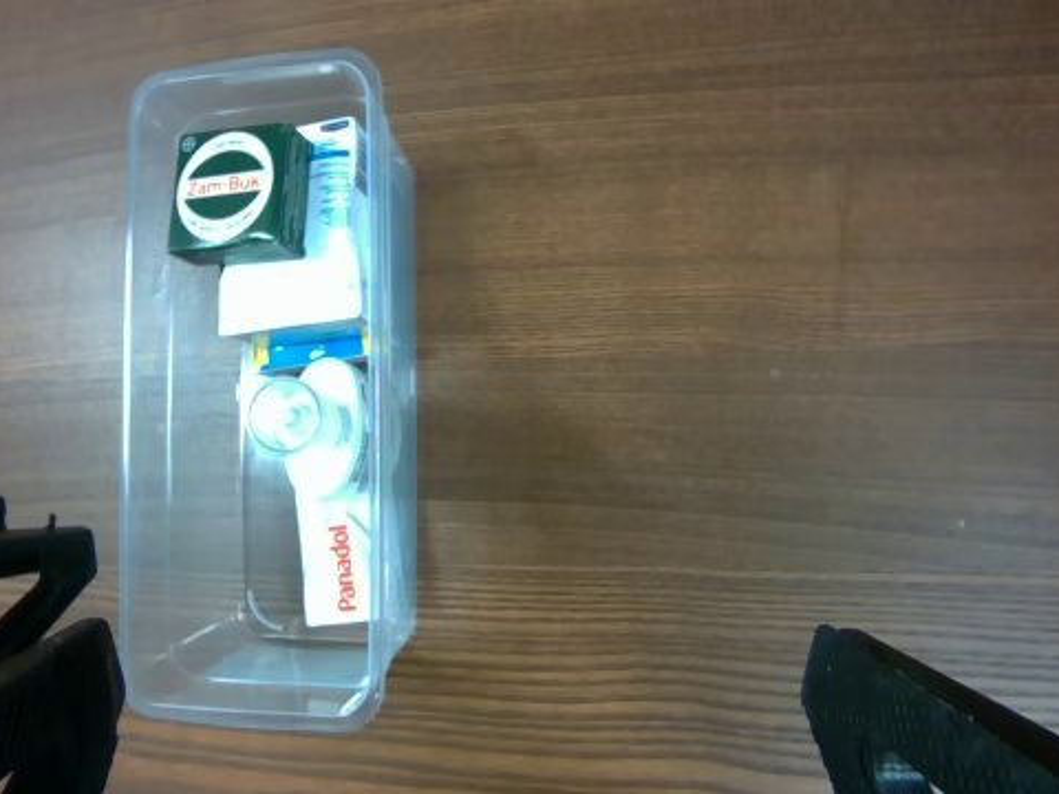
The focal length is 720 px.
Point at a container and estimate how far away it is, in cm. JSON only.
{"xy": [204, 508], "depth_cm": 44.4}
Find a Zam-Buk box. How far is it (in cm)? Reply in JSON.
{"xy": [234, 195], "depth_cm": 34.3}
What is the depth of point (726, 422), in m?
0.392
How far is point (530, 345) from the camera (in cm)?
41.4
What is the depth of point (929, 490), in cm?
37.1
